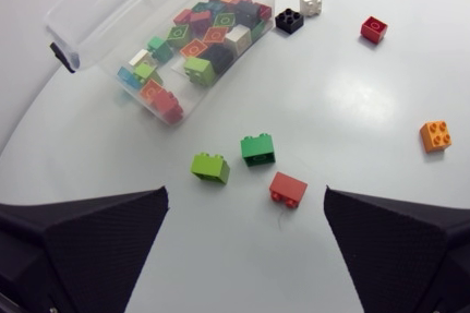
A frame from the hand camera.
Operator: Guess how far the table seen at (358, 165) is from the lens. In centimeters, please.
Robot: 24.9 cm
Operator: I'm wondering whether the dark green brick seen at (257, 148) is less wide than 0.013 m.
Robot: No
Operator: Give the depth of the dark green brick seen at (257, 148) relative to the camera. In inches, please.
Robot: 9.6 in
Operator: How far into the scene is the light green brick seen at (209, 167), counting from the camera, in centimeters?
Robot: 24.4 cm
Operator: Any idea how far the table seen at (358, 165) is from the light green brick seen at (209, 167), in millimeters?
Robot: 159 mm
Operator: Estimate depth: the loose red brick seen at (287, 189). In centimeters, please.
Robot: 22.2 cm
